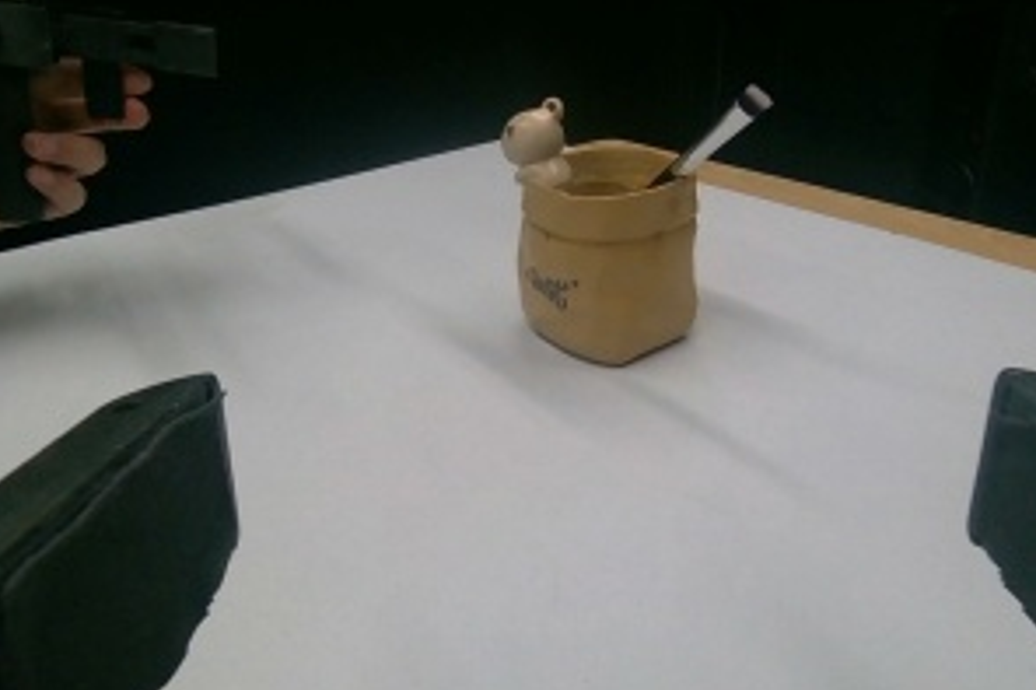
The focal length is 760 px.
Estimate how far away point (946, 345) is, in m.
0.326
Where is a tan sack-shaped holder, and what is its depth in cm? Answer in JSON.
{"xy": [607, 260], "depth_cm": 30.8}
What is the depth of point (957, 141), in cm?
123.3
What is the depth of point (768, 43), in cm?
119.6
